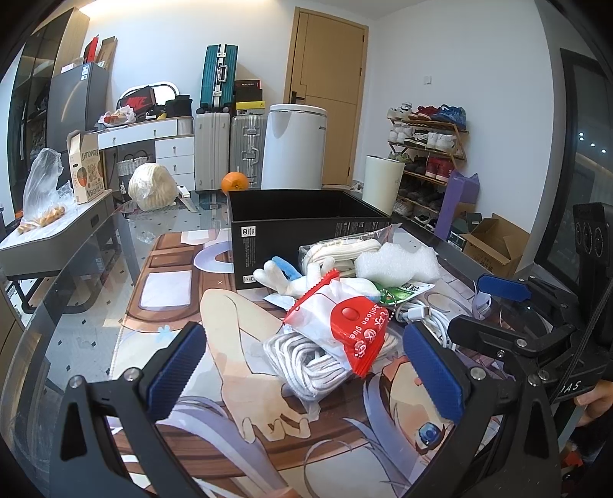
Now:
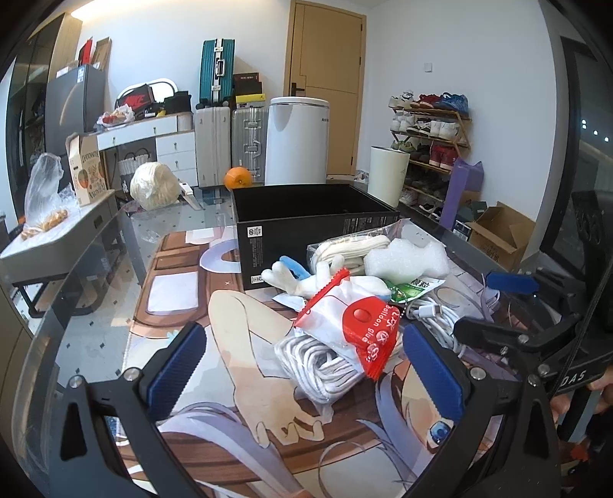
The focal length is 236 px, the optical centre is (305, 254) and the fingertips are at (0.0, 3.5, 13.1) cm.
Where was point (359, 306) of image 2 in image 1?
[347, 304]
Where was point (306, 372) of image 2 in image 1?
[294, 368]
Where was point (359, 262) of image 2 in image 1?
[350, 266]
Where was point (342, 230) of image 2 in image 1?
[334, 233]
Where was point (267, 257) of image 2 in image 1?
[259, 257]
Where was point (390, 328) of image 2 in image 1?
[378, 327]
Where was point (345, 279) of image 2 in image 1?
[335, 279]
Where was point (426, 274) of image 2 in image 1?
[416, 278]
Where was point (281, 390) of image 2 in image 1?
[268, 387]
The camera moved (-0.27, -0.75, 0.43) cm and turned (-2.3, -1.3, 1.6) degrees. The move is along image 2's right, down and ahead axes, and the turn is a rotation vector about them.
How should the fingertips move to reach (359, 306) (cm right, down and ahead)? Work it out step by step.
Same point in image 1: (347, 304)
Lens distortion: small
With the camera's turn undone = (347, 304) rotated by (2.3, 1.3, -1.6) degrees = (353, 293)
Shift in y = 293 − 306 = -13 px
Pixels from centre = 293 − 254 = 39 px
Depth = (focal length × move down − pixels from centre × move ahead) / shift = (236 × (-0.75) − 39 × 0.43) / (-13) = (-177 − 16.77) / (-13) = -193.77 / (-13) = 14.9 cm
Right of the camera = (x − centre x) × depth / focal length = (359 − 305) × 14.9 / 236 = 3.4 cm
Down from the camera = (y − centre y) × depth / focal length = (306 − 254) × 14.9 / 236 = 3.3 cm
Offset = (right, down, depth) − fingertips = (3.4, 3.3, 14.9) − (0.0, 3.5, 13.1) = (3.4, -0.2, 1.8) cm
Would closing now pinch that exact spot? no
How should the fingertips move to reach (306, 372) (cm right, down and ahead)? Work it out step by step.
Same point in image 1: (294, 368)
Lens distortion: too large to triangulate
Depth by eye ≈ 13.6 cm
Right of the camera ≈ 0.1 cm
Down from the camera ≈ 7.4 cm
Offset = (right, down, depth) − fingertips = (0.1, 7.4, 13.6) − (0.0, 3.5, 13.1) = (0.1, 3.9, 0.5) cm
Would closing now pinch that exact spot? no
